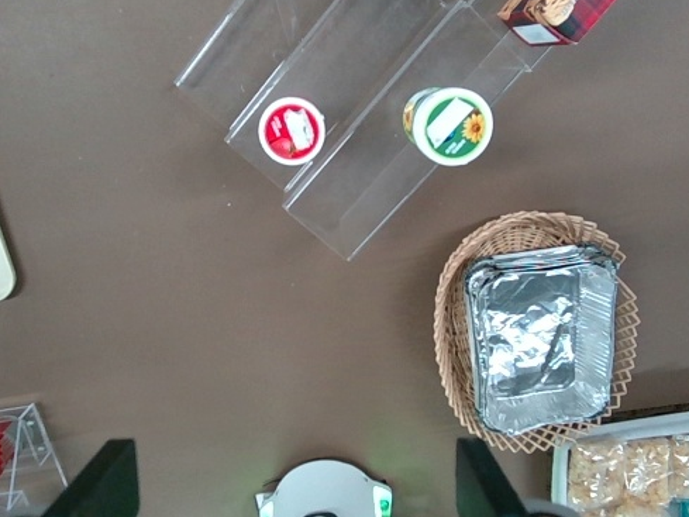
Q: how far away is the point at (100, 190) from the point at (523, 116)
1) 232 mm
2) 461 mm
3) 116 mm
A: 2)
Q: how far away is the point at (533, 466) from the point at (541, 51)
1) 899 mm
2) 526 mm
A: 2)
Q: how far away is the point at (236, 278) from the point at (338, 161)
1) 89 mm
2) 181 mm
A: 2)
Q: between the point at (533, 466) and the point at (523, 116) which is further from camera
1) the point at (523, 116)
2) the point at (533, 466)
A: 2)
Q: distance from camera to the point at (100, 190)?
1) 273 mm
2) 598 mm
A: 2)
Q: Where along the depth axis is the point at (345, 350), counting from the camera?
1) 3045 mm
2) 321 mm
3) 680 mm
4) 1439 mm
A: 3)
Q: Could you check which is nearer to the camera, the point at (236, 278) or the point at (541, 51)?
1) the point at (236, 278)
2) the point at (541, 51)
A: 2)
Q: Is the separation between the point at (338, 161) and the camera under 860 mm?
1) No
2) Yes
A: 2)
